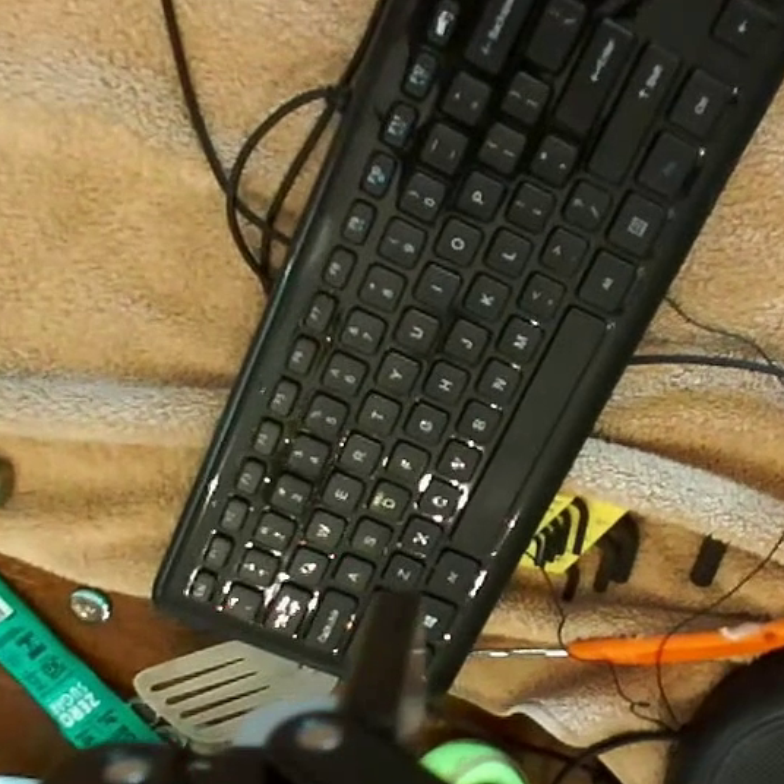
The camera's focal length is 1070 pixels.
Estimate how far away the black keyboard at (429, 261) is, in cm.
41.2
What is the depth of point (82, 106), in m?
0.42
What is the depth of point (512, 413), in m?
0.44
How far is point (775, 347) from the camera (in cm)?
45.3
